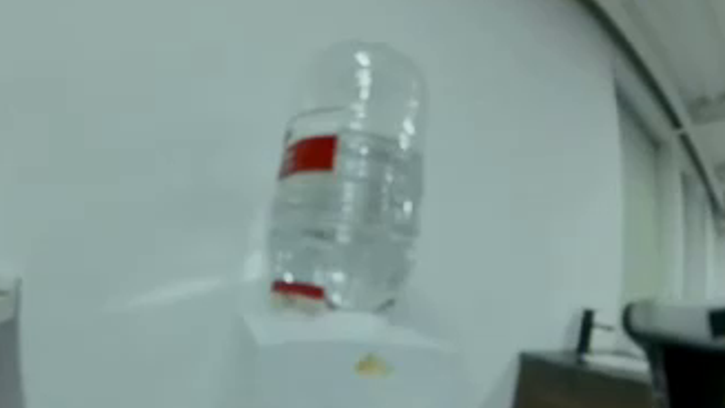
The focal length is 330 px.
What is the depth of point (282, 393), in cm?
36.4
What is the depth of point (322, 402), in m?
0.381
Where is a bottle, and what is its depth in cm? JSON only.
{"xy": [344, 218], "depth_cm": 45.1}
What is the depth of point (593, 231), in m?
1.247
